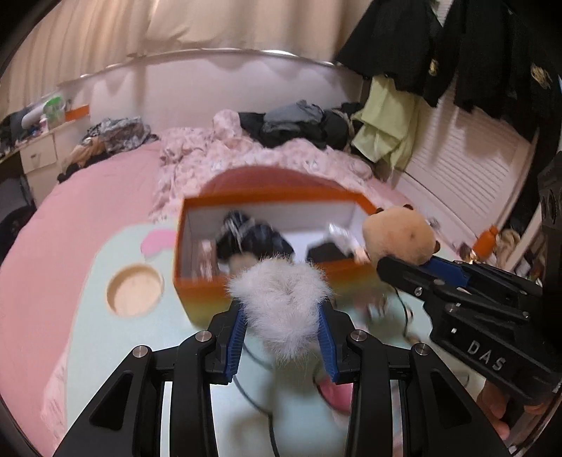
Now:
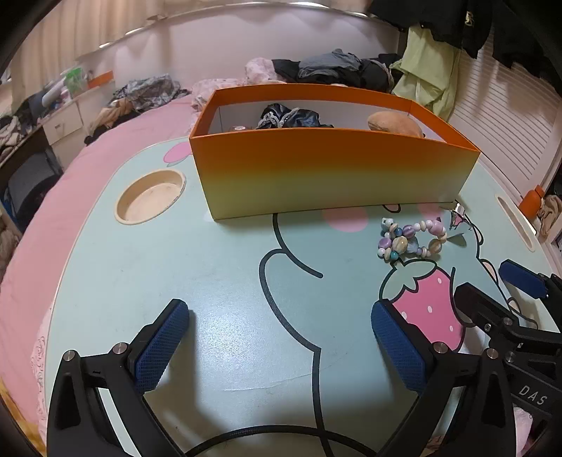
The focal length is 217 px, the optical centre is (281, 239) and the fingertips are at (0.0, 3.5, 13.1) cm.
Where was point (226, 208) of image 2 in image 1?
[201, 317]
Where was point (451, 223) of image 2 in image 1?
[381, 310]
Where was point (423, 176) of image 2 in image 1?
[354, 284]
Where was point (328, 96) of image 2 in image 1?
[282, 200]
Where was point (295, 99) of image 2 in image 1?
[253, 202]
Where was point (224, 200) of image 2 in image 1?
[199, 314]
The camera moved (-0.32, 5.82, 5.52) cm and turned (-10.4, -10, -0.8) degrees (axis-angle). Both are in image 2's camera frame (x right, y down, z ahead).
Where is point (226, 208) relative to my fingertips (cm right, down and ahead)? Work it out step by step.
Same point in image 1: (201, 317)
Lens distortion: too large to triangulate
Estimated depth ≈ 14.5 cm
Right of the camera = (x - centre x) × depth / focal length = (226 - 281) × 14.5 / 217 = -3.7 cm
Down from the camera = (y - centre y) × depth / focal length = (208 - 239) × 14.5 / 217 = -2.1 cm
Offset = (right, down, depth) - fingertips = (-3.7, -2.1, 14.5) - (0.0, 3.5, 13.1) = (-3.7, -5.6, 1.4) cm
Is that point where the fingertips would close? no
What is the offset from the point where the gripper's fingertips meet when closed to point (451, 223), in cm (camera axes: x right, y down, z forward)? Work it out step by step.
Same point in image 1: (381, 310)
Lens distortion: too large to triangulate
Estimated depth ≈ 14.1 cm
Right of the camera ≈ 14.4 cm
Down from the camera ≈ -1.3 cm
Offset = (right, down, depth) - fingertips = (14.4, -1.3, 14.1) - (0.0, 3.5, 13.1) = (14.4, -4.8, 1.0) cm
Is that point where the fingertips would close? no
